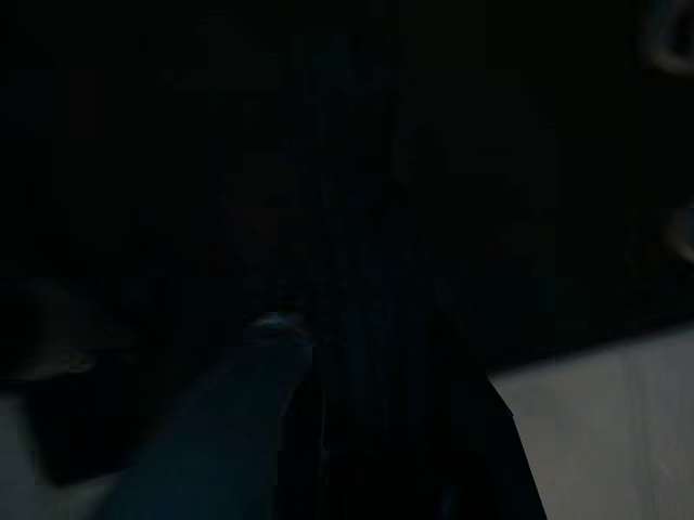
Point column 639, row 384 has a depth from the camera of 77.2cm.
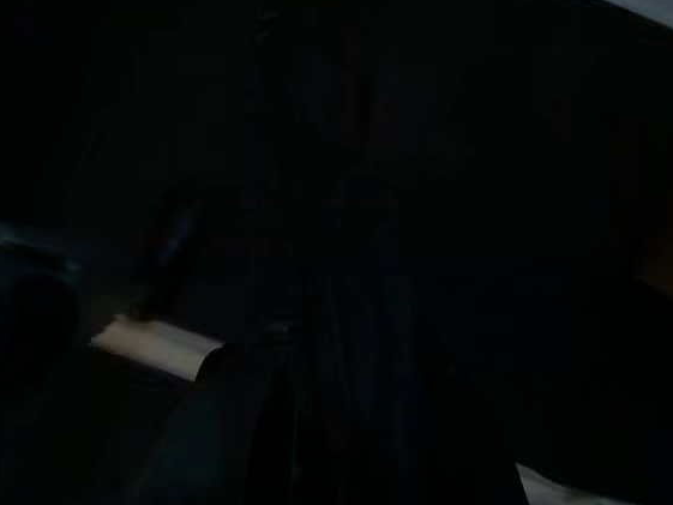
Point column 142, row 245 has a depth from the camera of 64.8cm.
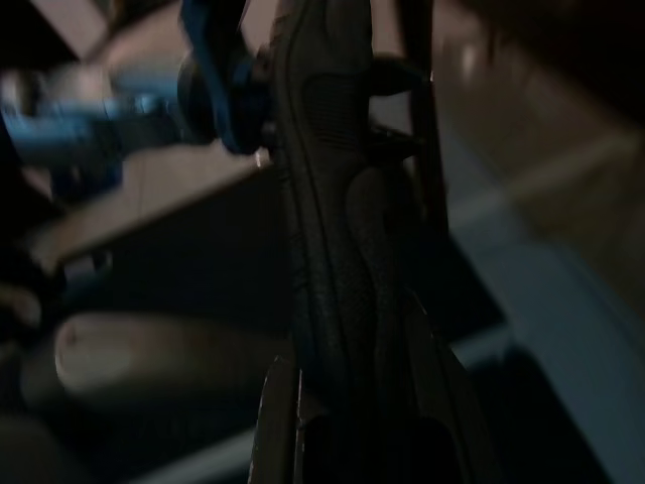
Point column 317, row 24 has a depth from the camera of 16.2cm.
